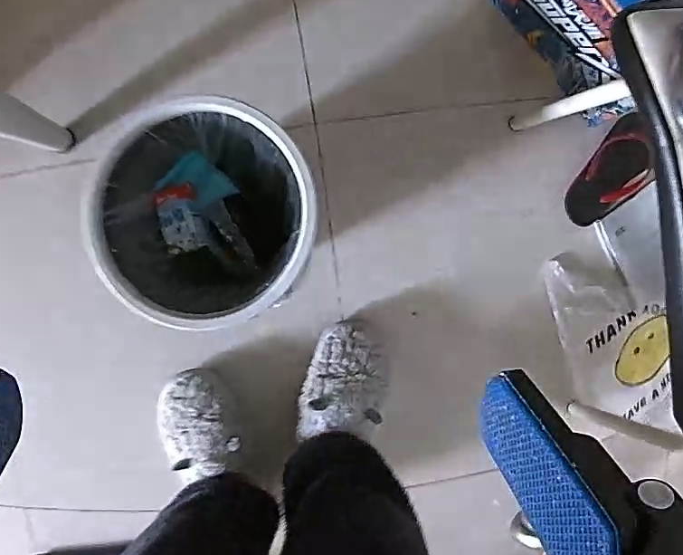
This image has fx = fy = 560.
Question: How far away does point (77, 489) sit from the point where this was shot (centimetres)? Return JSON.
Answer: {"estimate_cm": 83.0}

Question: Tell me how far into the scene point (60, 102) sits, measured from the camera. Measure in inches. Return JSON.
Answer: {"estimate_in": 31.2}

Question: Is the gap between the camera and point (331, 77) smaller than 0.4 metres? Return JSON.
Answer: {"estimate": false}

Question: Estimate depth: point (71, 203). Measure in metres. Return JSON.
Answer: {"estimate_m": 0.805}

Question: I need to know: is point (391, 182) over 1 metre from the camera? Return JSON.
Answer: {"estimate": false}

